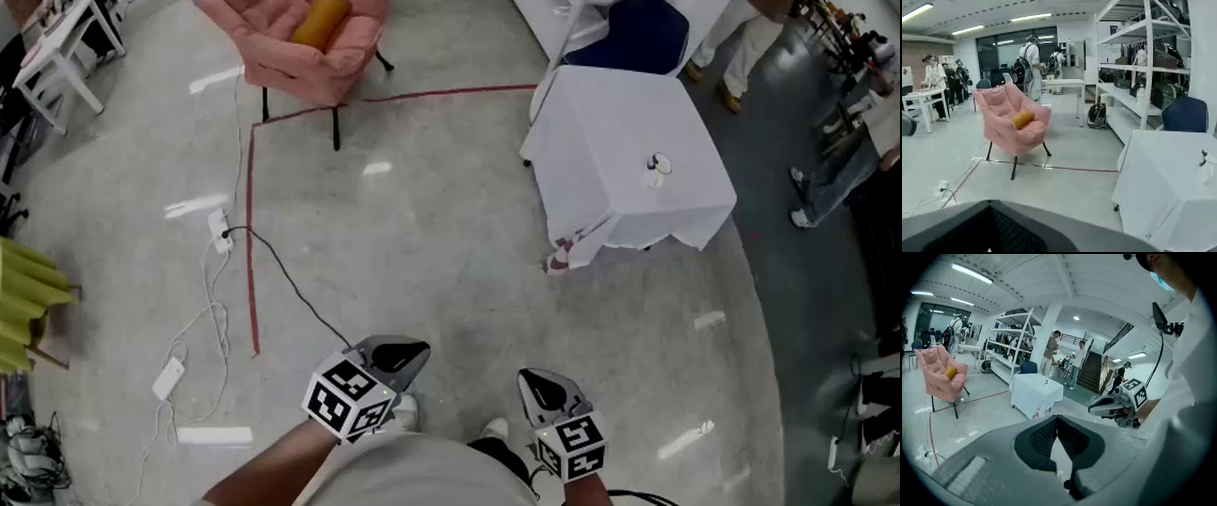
pixel (958, 145) / pixel (978, 0) distance (feet): 12.2
pixel (926, 47) / pixel (1095, 208) distance (feet): 21.6
pixel (1121, 0) / pixel (1039, 7) distance (feet): 10.7
pixel (958, 145) z-depth (feet): 6.9
pixel (978, 0) distance to camera (feet): 10.3
distant one of pixel (1121, 0), pixel (1039, 7): pixel (1039, 7)
